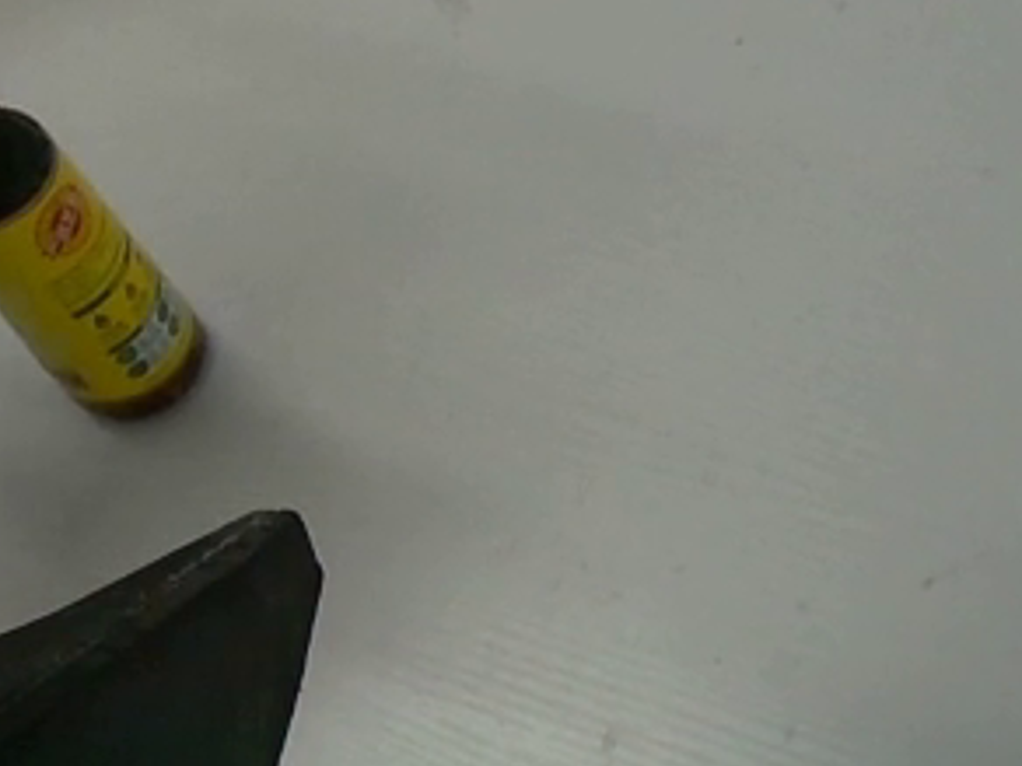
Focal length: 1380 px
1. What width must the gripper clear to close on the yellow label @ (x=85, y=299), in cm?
That'd be about 3.9 cm.
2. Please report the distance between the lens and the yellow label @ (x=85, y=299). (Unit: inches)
About 14.5 in.
